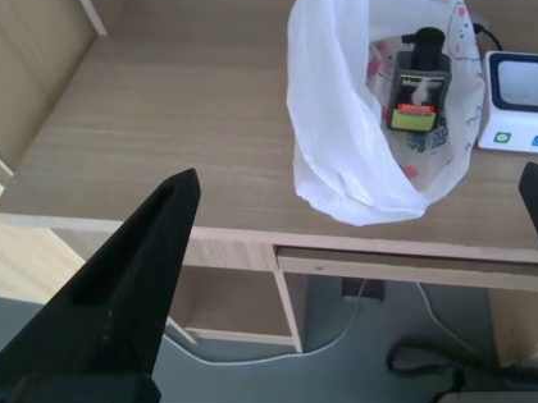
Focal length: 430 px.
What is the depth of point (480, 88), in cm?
48.0
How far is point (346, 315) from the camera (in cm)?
113.5
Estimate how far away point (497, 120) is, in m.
0.493
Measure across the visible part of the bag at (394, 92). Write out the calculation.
Real span ≈ 22.1 cm
Edge pixels: (287, 92), (483, 92)
Span in the image = 483 - 287 = 196 px
